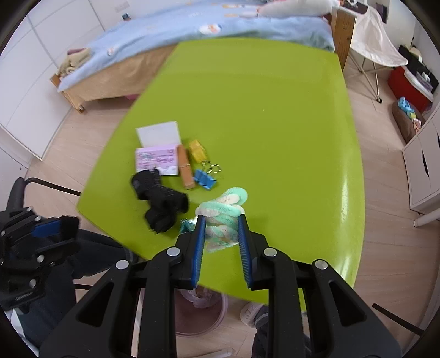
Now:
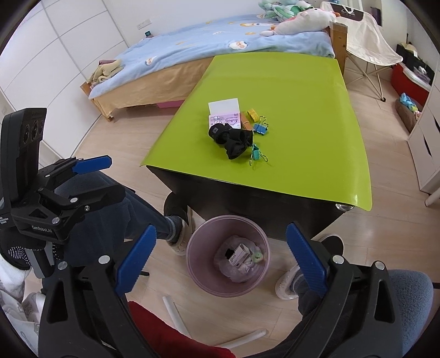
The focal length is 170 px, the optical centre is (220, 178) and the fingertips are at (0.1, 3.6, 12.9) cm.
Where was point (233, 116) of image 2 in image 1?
[167, 153]
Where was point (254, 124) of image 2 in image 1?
[197, 171]
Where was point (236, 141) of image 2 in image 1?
[160, 213]
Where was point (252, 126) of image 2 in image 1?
[193, 174]
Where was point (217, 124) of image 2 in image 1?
[142, 172]
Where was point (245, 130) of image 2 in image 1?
[172, 195]
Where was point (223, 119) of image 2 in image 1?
[153, 157]
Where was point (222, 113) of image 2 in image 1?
[154, 146]
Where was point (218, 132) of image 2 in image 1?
[140, 188]
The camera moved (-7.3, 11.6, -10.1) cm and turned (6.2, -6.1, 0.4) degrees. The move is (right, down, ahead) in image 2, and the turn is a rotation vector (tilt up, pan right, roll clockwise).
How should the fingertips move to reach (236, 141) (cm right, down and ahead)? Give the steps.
In image 1: (160, 213)
Lens distortion: small
Corrected for the turn = (160, 213) rotated by (-6.2, 6.1, -0.4) degrees = (179, 232)
Parallax in y = 232 - 141 = 91 px
Pixels from centre = 232 - 178 = 54 px
Depth = (focal length * move down - pixels from centre * move ahead) / parallax = (170 * 11.6 - 54 * (-10.1)) / 91 = (1972 - (-545.4)) / 91 = 2517.4 / 91 = 27.7 cm
Right of the camera: about 2.8 cm
Down from the camera: about -6.1 cm
Offset = (right, down, depth) - fingertips = (2.8, -6.1, 27.7) - (0.1, 3.6, 12.9) = (2.7, -9.7, 14.8) cm
Is that point where the fingertips would close? no
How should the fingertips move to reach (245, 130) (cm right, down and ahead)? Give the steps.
In image 1: (172, 195)
Lens distortion: small
Corrected for the turn = (172, 195) rotated by (-6.2, 6.1, -0.4) degrees = (191, 214)
Parallax in y = 214 - 130 = 84 px
Pixels from centre = 214 - 178 = 36 px
Depth = (focal length * move down - pixels from centre * move ahead) / parallax = (170 * 11.6 - 36 * (-10.1)) / 84 = (1972 - (-363.6)) / 84 = 2335.6 / 84 = 27.8 cm
Right of the camera: about 4.3 cm
Down from the camera: about -8.1 cm
Offset = (right, down, depth) - fingertips = (4.3, -8.1, 27.8) - (0.1, 3.6, 12.9) = (4.2, -11.7, 14.9) cm
Is that point where the fingertips would close? no
